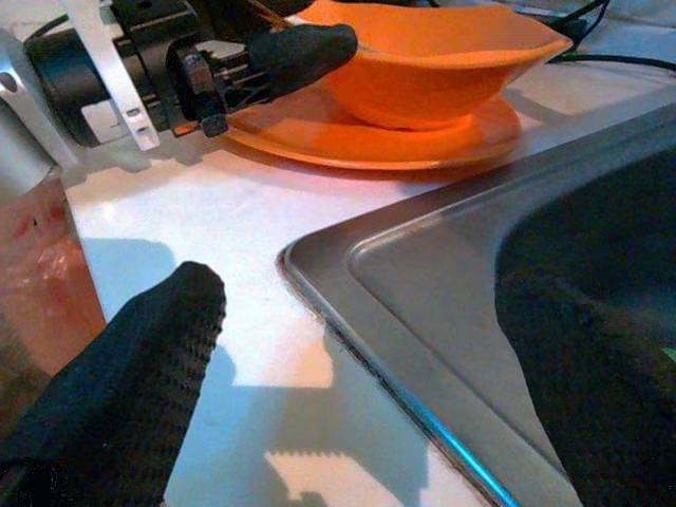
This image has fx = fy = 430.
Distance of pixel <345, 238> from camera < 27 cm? yes
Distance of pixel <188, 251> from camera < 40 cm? yes
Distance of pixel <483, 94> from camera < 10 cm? no
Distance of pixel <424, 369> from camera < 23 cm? yes
